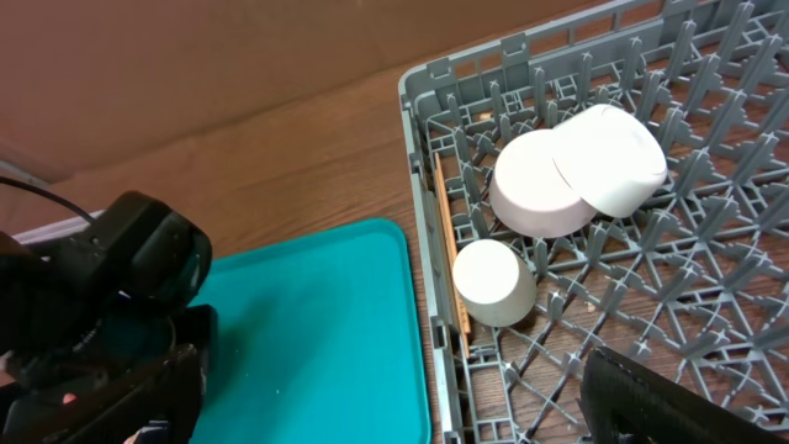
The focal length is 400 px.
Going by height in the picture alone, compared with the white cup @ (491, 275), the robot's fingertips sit lower.
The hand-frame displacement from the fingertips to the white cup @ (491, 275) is 0.08 m right, 0.11 m down and 0.22 m forward.
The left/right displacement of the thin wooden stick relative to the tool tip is 0.06 m right.
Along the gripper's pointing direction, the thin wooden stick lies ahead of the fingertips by 0.41 m.
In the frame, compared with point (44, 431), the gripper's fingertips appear higher.
